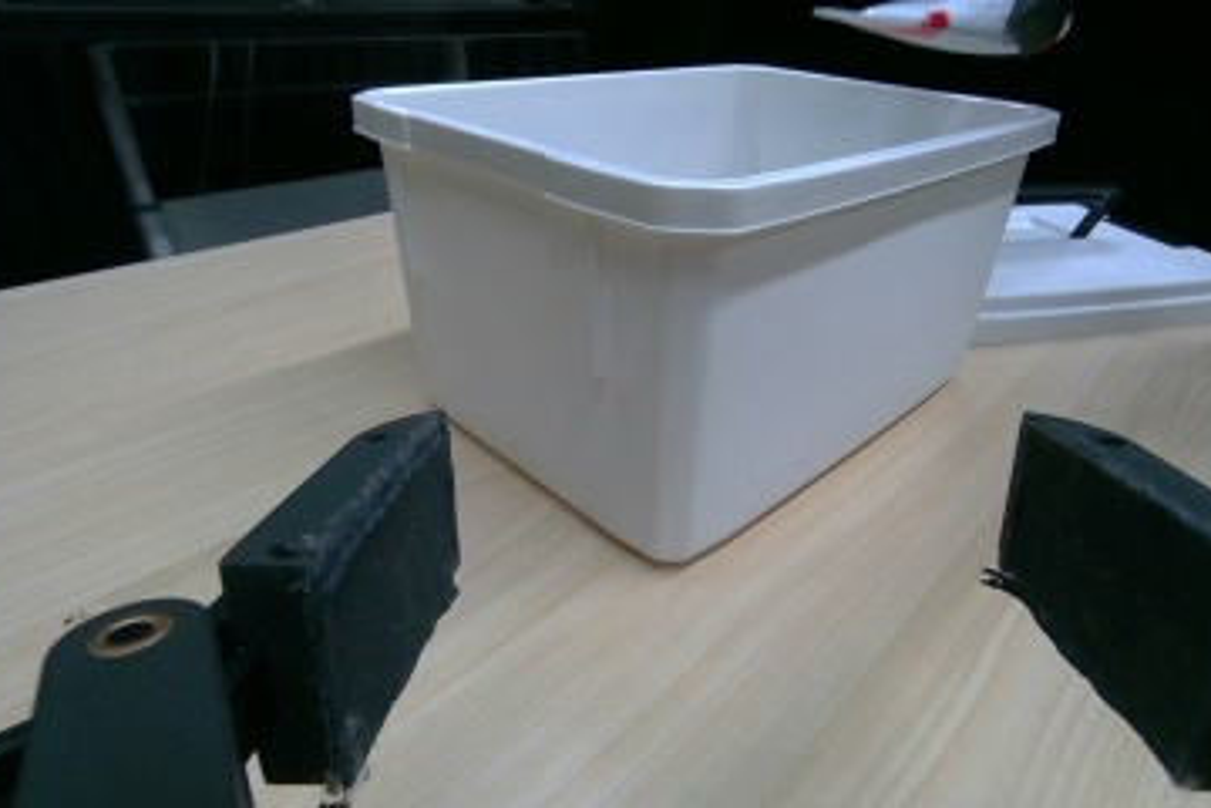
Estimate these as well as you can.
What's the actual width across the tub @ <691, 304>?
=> about 25.2 cm
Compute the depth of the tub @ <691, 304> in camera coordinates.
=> about 19.7 cm
